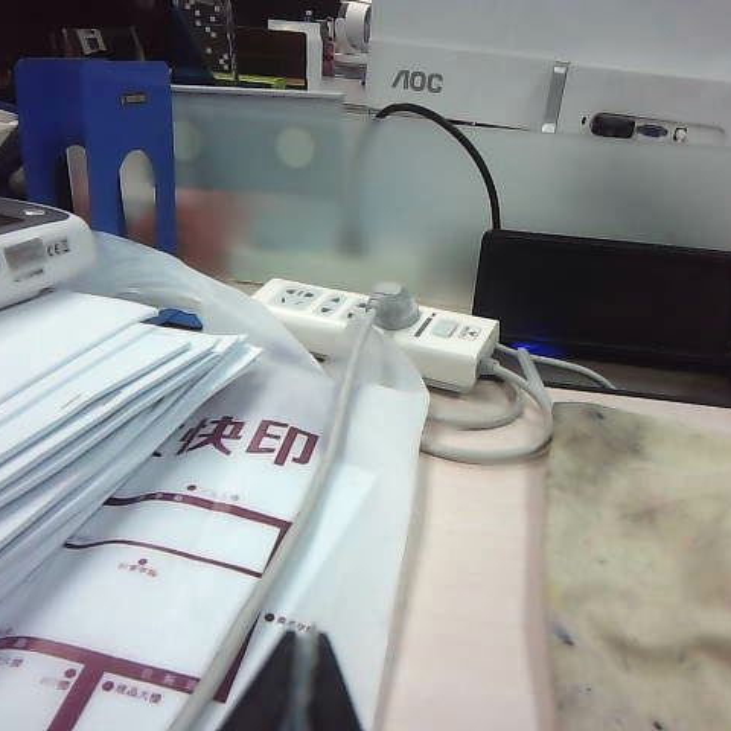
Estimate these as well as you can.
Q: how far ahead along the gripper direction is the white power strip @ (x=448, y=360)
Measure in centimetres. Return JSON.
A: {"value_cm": 36.6}
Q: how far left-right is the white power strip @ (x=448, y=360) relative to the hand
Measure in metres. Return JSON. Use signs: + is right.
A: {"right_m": 0.060}
